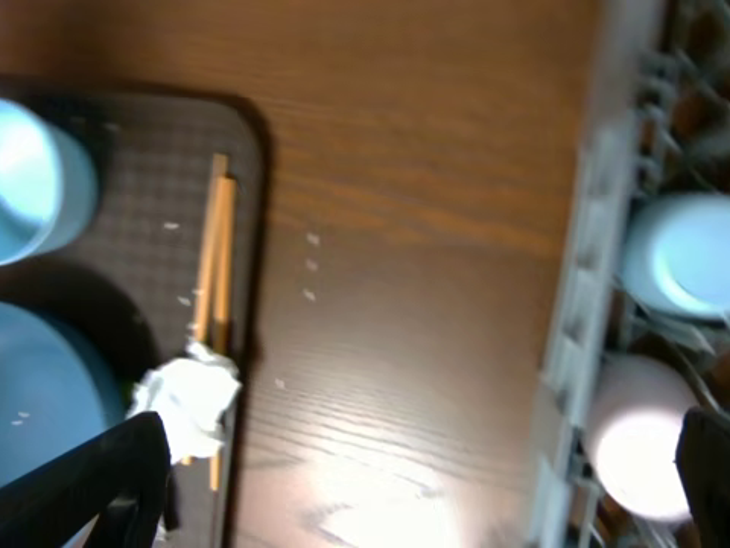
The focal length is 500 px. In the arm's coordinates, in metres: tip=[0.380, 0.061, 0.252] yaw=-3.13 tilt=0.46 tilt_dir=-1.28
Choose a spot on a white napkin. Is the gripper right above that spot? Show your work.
White napkin: pixel (186, 390)
Spot straight below the gripper: (478, 324)
Error right in the image ≈ -0.211 m
Error up in the image ≈ -0.051 m
Image right, in the arm's axes = (cos(yaw), sin(yaw)) = (cos(-3.13), sin(-3.13)) = (-1.000, -0.012)
Image up, in the arm's axes = (-sin(yaw), cos(yaw)) = (0.012, -1.000)
Move = error right × image right + error up × image up = -0.211 × (-1.000, -0.012) + (-0.051) × (0.012, -1.000) = (0.210, 0.054) m
Goal = tip + move = (0.380, 0.061) + (0.210, 0.054) = (0.590, 0.115) m
Length of the move = √(0.210² + 0.054²) = 0.217 m
Lined up (within 0.02 m)? 0.217 ≥ 0.02, so no
